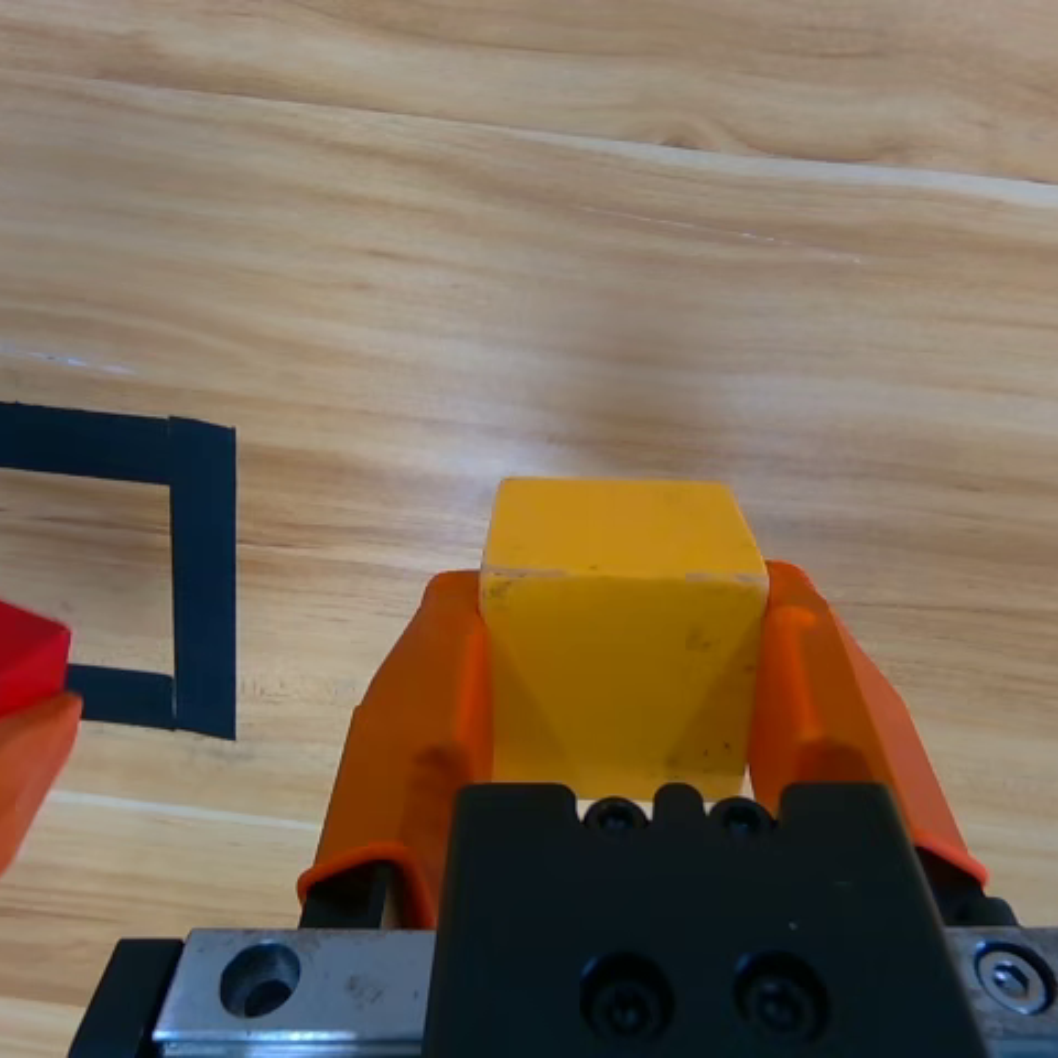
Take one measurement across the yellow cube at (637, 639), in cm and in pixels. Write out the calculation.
True size ≈ 4.0 cm
Edges: (489, 637), (758, 641)
Apparent size = √((758 - 489)² + (641 - 637)²) = 269 px
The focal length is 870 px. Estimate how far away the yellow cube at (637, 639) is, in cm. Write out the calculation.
Distance = focal length · true size / apparent size = 870 · 4.0 / 269 = 12.9 cm
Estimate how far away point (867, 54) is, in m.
0.214
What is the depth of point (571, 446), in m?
0.246
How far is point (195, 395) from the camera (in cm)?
24.7
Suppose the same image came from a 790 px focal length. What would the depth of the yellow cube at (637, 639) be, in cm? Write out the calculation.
Distance = focal length · true size / apparent size = 790 · 4.0 / 269 = 11.7 cm
